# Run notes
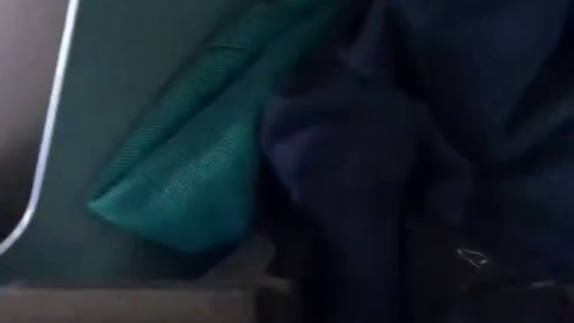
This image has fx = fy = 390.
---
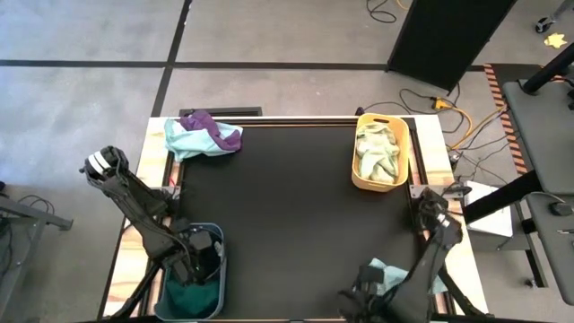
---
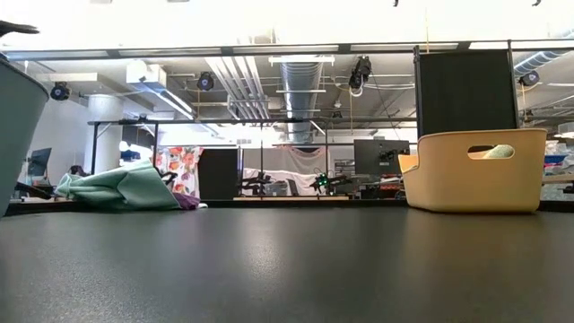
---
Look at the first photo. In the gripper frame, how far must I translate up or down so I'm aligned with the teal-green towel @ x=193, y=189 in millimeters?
16 mm up

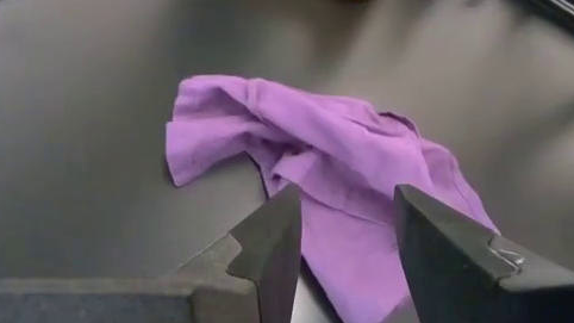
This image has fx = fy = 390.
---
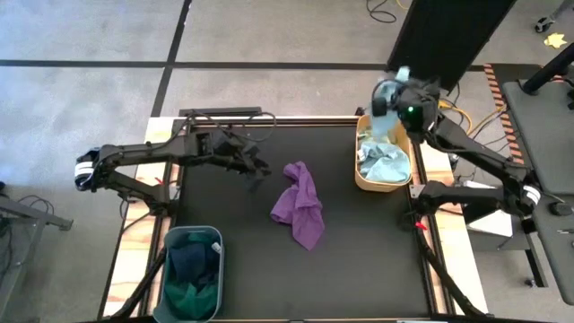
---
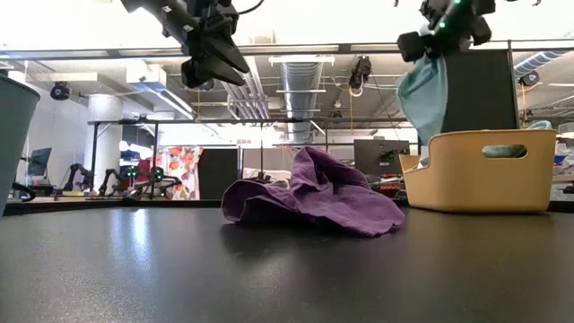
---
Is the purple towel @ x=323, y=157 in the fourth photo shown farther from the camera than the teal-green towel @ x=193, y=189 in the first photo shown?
yes

